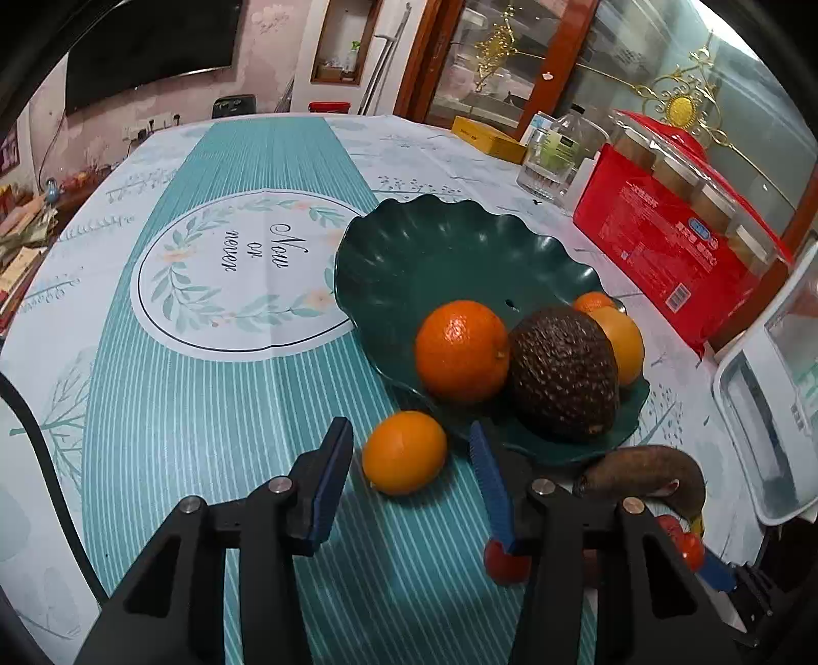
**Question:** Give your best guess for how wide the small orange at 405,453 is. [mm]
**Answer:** around 36 mm

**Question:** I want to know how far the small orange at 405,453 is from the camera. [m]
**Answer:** around 0.113 m

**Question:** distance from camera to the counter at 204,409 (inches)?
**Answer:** around 4.9 in

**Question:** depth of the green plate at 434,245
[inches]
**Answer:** around 9.6 in

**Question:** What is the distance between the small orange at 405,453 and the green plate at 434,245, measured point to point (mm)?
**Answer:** around 179 mm

